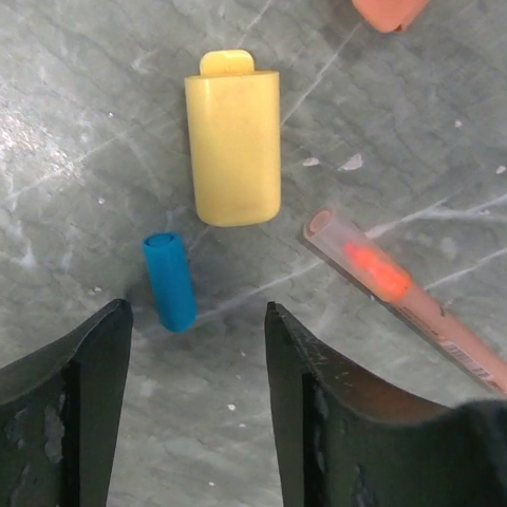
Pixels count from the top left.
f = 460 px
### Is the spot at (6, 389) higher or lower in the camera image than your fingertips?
lower

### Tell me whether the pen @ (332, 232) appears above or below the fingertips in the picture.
above

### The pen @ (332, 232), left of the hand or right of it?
right

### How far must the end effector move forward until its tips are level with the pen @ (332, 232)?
roughly 0.014 metres

